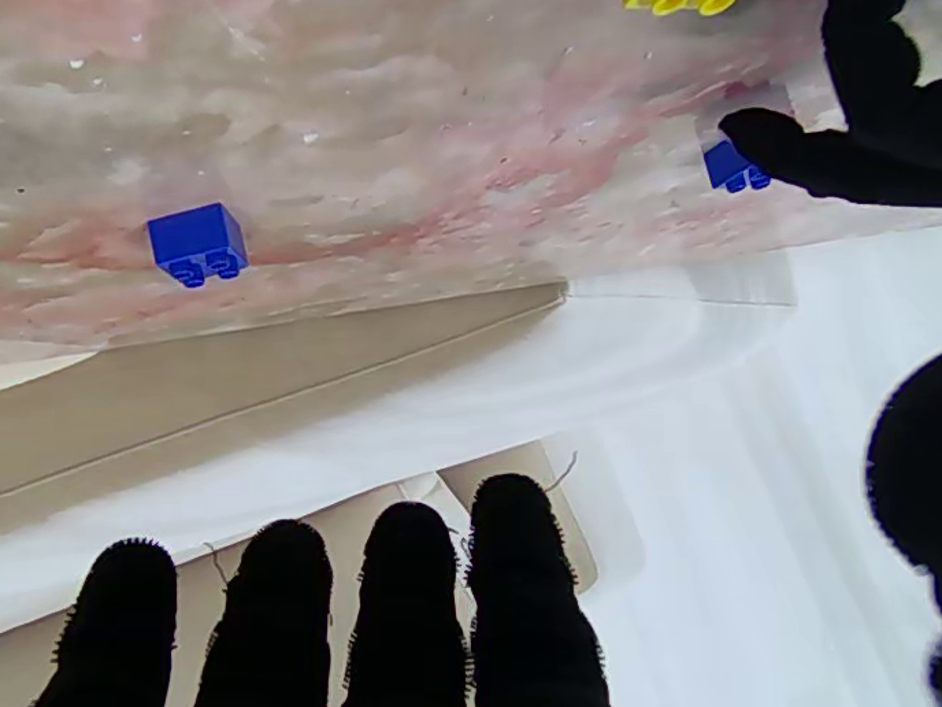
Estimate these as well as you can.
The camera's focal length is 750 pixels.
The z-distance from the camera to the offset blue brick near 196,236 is 30.2 cm.
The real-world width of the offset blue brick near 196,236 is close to 3.6 cm.
